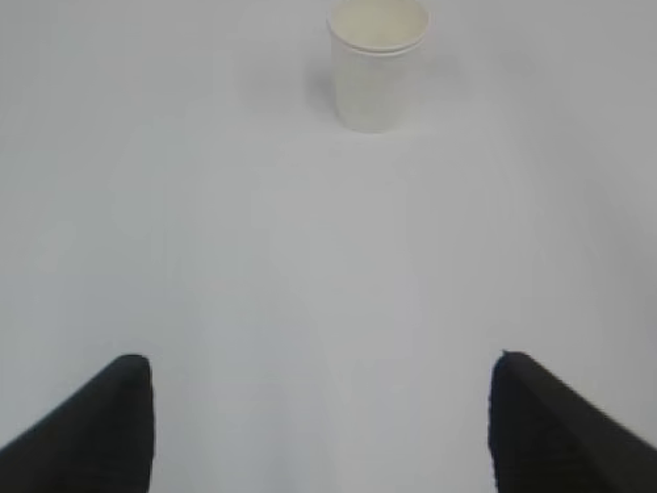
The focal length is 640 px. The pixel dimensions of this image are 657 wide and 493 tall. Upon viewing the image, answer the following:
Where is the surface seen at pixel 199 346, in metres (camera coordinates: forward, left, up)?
(0.387, 0.078, -0.060)

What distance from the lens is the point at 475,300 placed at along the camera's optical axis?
41.0cm

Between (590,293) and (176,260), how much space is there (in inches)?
10.45

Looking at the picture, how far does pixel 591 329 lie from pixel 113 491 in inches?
13.99

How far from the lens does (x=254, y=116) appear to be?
20.08 inches

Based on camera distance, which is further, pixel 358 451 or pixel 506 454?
pixel 358 451

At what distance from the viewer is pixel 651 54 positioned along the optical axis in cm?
55.8

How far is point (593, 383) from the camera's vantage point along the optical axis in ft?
1.238

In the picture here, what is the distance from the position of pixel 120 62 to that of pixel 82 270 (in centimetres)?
21.5

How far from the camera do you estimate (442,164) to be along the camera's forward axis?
1.577ft

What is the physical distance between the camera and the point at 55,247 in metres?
0.429

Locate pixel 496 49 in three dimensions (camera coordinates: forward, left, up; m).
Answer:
(0.562, -0.144, 0.170)

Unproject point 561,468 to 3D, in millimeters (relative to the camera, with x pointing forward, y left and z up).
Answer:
(92, -32, -31)

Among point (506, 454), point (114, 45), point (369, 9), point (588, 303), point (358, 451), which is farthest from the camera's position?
point (114, 45)

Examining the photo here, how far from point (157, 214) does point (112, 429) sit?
36.4 cm

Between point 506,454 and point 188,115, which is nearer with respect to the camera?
point 506,454

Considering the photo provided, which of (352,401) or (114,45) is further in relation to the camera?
(114,45)

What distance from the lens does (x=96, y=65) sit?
54.5 centimetres

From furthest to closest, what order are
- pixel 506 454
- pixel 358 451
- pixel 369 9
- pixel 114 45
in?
pixel 114 45, pixel 369 9, pixel 358 451, pixel 506 454

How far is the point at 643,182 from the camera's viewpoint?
0.471 meters

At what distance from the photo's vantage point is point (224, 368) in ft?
1.244

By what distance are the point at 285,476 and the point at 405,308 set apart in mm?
125

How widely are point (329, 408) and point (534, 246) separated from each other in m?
0.178
